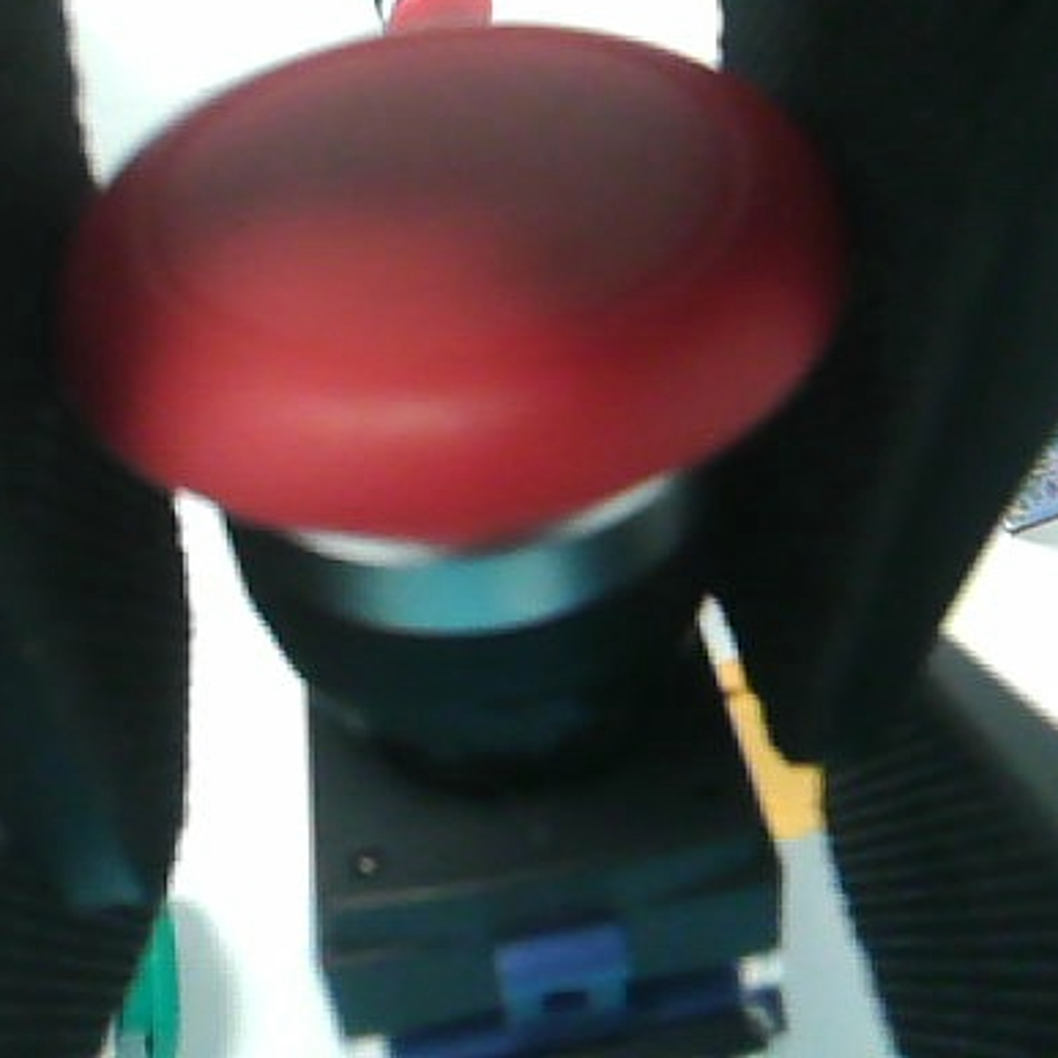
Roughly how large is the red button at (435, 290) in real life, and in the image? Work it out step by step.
Physical span ≈ 3.5 cm
Edge pixels: (67, 352), (835, 224)
Span in the image = √((835 - 67)² + (352 - 224)²) = 779 px
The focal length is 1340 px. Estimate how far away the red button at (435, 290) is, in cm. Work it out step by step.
Depth = focal length × physical span / span in the image = 1340 × 3.5 / 779 = 6.0 cm
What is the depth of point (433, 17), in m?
0.431
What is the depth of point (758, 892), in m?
0.082
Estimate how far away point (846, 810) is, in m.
0.095
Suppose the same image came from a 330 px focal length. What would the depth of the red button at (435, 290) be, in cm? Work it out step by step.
Depth = focal length × physical span / span in the image = 330 × 3.5 / 779 = 1.5 cm
